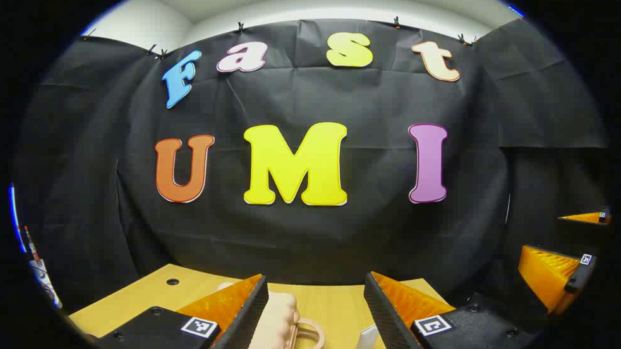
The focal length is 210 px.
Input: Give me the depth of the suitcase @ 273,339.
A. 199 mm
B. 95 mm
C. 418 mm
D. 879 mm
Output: A
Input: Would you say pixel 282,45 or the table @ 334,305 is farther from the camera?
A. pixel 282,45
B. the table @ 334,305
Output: A
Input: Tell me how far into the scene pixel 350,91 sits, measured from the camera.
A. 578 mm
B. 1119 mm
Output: A
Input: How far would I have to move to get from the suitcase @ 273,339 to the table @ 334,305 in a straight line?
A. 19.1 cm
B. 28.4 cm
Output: B
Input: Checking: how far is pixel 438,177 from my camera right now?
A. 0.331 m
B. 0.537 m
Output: B
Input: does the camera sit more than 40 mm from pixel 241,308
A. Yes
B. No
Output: A
